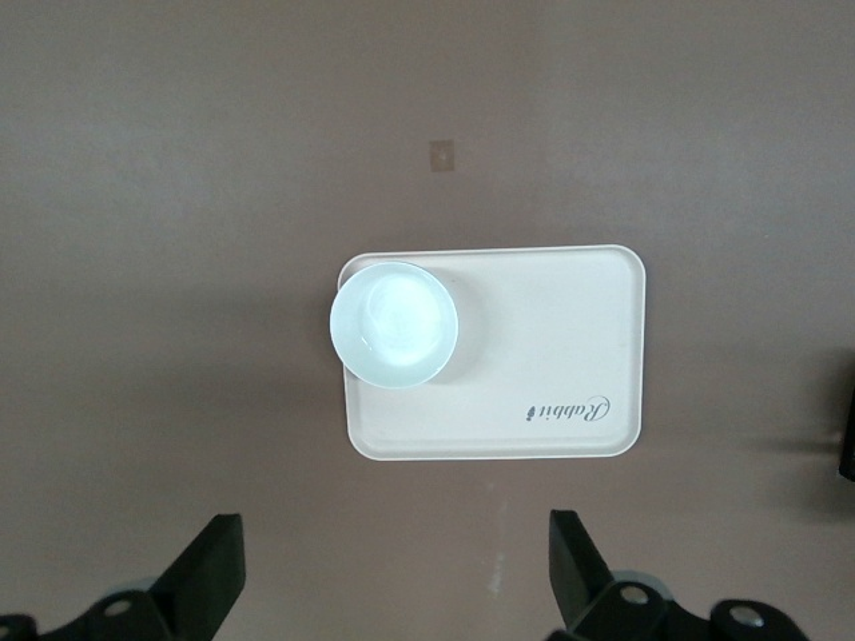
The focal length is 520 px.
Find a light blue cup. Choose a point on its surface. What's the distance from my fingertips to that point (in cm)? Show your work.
Where the fingertips would meet: at (399, 521), depth ≈ 16.4 cm
Light blue cup: at (393, 317), depth ≈ 51.9 cm
Forward = object depth - fingertip depth = 51.9 - 16.4 = 35.5 cm
Right of the fingertips ≈ -2.8 cm
Down from the fingertips ≈ -7.1 cm
Straight-line distance = √(forward² + right² + down²) = √(35.5² + (-2.8)² + (-7.1)²) = 36.3 cm
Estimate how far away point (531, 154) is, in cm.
50.3
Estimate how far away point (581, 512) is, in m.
0.564
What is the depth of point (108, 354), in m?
0.560
